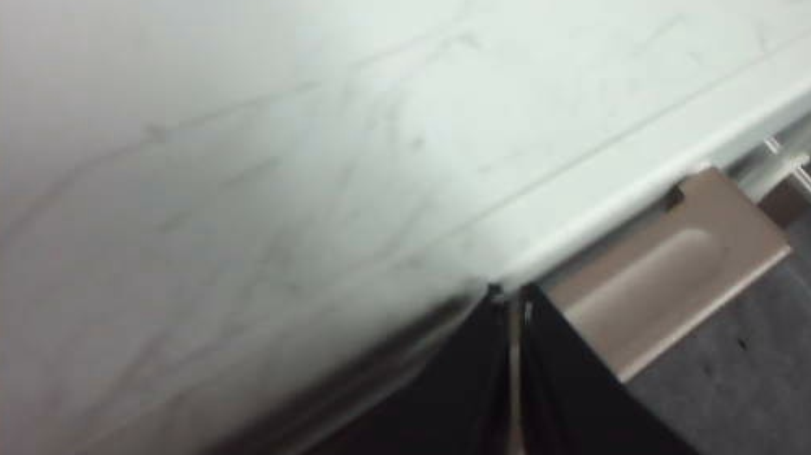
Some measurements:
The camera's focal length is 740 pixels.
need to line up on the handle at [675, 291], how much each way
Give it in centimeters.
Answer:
right: 3.3, down: 1.3
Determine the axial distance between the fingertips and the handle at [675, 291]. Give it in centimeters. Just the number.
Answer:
1.6
